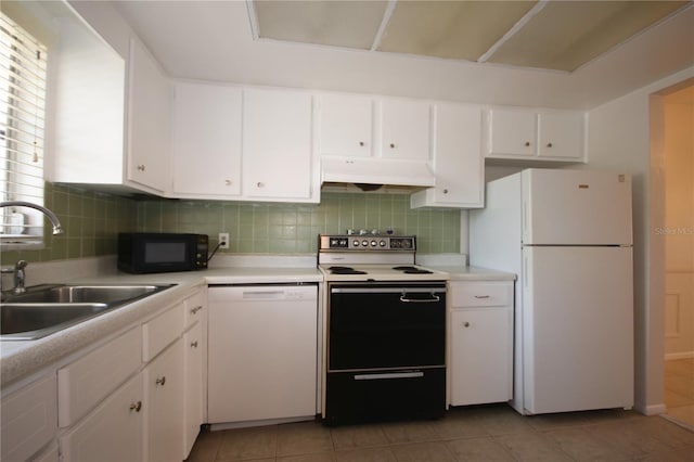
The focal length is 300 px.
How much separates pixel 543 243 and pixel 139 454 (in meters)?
2.25

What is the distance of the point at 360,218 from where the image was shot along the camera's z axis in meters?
2.46

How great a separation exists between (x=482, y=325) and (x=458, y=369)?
32cm

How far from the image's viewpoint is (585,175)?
1.93m

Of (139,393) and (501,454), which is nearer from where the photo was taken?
(139,393)

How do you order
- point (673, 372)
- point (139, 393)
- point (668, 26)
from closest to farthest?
point (139, 393) < point (668, 26) < point (673, 372)

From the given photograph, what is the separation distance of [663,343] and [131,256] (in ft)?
11.4

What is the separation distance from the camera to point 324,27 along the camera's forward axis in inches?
58.6

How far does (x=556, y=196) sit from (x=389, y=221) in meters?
1.16

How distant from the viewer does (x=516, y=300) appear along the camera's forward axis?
2.01 meters

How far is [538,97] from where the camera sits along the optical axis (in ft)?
7.19

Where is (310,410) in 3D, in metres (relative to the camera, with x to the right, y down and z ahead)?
(-0.22, 1.08, 1.80)

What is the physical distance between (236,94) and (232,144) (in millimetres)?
335

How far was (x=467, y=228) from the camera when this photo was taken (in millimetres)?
2623

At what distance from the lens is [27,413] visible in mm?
604

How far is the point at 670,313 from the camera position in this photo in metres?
2.82

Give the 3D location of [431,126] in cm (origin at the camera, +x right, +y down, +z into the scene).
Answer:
(63, -78, 222)

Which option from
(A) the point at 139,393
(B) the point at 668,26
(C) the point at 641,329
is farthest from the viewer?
(C) the point at 641,329

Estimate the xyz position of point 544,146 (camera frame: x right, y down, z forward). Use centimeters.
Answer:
(157, -67, 236)

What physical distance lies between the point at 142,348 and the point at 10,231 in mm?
879

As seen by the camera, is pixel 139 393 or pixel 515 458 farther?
pixel 515 458

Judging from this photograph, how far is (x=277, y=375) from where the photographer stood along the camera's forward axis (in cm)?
177

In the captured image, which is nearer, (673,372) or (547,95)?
(547,95)
